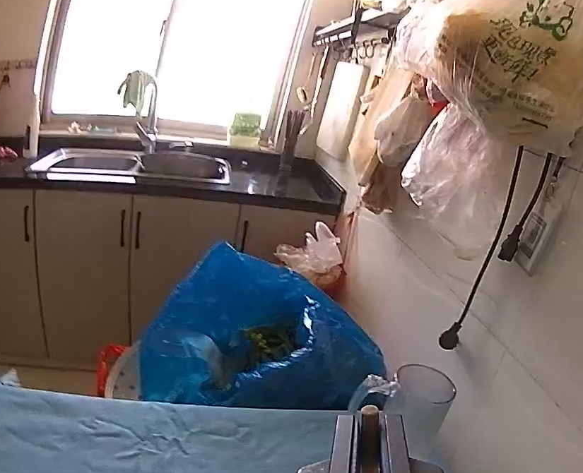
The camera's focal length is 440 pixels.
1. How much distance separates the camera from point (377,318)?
110 cm
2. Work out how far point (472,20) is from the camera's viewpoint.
45 cm
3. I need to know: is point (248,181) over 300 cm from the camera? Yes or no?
No
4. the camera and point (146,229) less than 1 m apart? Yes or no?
No
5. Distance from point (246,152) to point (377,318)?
111 cm
